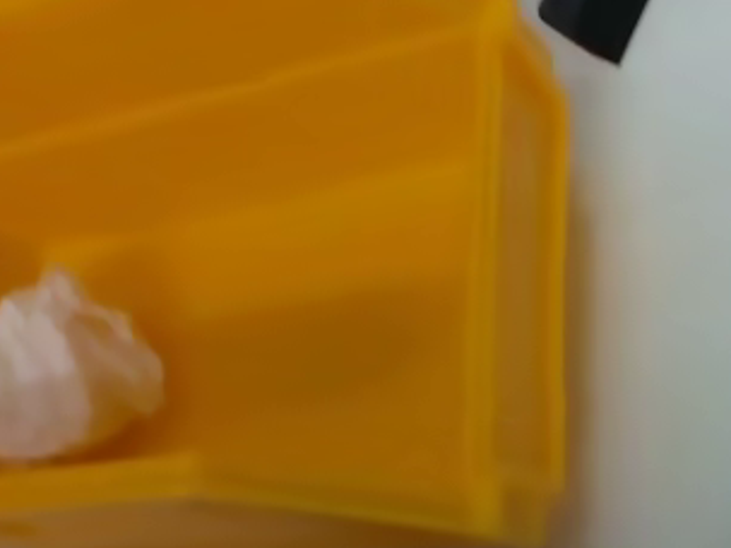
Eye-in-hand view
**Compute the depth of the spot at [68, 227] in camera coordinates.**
0.487m

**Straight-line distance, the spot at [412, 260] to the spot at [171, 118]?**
0.078m

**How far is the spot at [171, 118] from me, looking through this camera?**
0.418m

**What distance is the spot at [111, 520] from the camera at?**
0.340m

